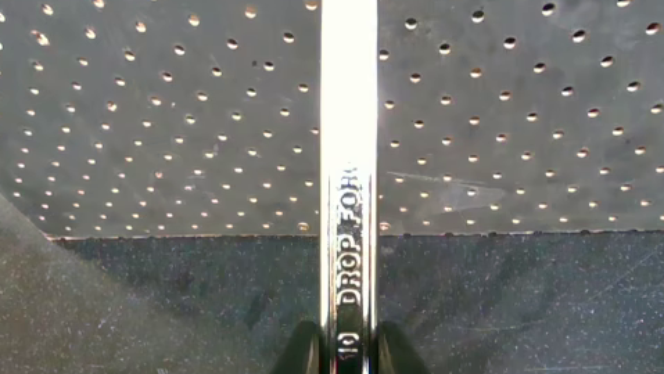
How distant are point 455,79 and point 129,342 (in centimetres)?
24.8

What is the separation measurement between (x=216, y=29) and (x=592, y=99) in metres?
0.168

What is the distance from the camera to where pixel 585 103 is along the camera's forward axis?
19.7cm

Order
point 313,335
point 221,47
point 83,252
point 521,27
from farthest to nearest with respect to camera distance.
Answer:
point 83,252, point 221,47, point 521,27, point 313,335

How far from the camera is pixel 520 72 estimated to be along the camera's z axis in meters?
0.191

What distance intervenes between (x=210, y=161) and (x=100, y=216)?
0.118m

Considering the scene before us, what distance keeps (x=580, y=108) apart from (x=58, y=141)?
0.929 feet

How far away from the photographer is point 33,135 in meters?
0.266

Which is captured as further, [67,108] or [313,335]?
[67,108]

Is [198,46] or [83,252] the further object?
[83,252]

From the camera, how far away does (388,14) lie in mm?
179

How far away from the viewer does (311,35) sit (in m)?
0.191

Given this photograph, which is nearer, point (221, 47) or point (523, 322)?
point (221, 47)

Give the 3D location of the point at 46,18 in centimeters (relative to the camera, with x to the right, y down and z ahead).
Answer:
(-13.0, -7.7, 20.4)

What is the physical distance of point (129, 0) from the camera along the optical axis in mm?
191

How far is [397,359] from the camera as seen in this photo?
7.8 centimetres

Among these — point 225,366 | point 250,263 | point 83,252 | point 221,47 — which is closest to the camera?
point 221,47

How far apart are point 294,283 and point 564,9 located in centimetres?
20.6

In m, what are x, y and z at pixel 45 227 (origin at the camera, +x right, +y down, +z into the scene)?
(-0.221, 0.032, 0.346)

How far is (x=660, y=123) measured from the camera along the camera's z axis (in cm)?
19.9

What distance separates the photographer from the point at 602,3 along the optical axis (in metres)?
0.164

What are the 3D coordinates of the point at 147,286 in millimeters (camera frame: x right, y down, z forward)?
(-125, 68, 307)

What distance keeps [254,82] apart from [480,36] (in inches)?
4.07
